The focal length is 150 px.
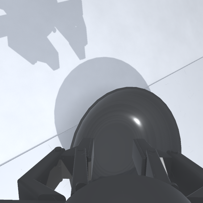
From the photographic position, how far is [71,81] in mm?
222

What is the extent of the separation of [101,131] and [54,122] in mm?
71

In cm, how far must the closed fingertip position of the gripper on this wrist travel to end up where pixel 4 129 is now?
13.7

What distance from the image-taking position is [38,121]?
198 mm

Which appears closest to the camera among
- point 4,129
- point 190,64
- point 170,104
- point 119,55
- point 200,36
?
point 4,129

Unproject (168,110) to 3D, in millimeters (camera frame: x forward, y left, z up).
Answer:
(232, -103, -14)

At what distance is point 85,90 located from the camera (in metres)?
0.230

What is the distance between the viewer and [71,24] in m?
0.229

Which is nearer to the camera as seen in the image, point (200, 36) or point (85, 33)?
point (85, 33)

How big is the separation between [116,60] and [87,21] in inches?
3.01

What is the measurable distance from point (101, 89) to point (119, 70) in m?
0.050

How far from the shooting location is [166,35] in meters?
0.321

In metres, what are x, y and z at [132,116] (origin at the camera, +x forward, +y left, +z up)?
(0.252, -0.052, -0.026)

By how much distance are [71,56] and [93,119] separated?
9.8cm

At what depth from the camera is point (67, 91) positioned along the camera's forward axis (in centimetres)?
21.8

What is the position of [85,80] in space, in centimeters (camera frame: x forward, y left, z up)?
(23.2, 2.5, 3.2)

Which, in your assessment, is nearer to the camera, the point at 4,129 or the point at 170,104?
the point at 4,129

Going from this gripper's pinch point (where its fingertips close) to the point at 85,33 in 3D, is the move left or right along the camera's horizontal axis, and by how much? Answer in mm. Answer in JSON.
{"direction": "left", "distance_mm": 36}

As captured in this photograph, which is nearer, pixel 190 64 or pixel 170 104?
pixel 170 104

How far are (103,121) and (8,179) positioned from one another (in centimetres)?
13.8

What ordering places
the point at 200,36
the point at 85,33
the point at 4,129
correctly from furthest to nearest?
the point at 200,36 > the point at 85,33 > the point at 4,129

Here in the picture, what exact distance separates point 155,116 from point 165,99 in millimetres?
74

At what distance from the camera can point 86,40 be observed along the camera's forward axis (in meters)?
0.237

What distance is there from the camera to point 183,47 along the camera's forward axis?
344 mm

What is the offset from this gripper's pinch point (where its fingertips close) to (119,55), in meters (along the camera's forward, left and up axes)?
(0.137, -0.022, 0.120)

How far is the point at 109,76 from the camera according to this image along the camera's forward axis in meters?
0.251
